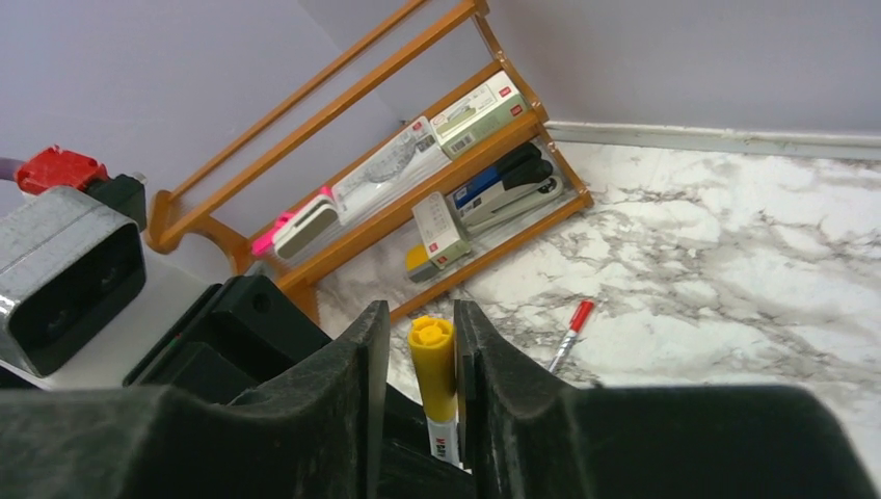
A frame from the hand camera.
[INFO] the yellow cap at (432,335) distance to camera: 12 centimeters
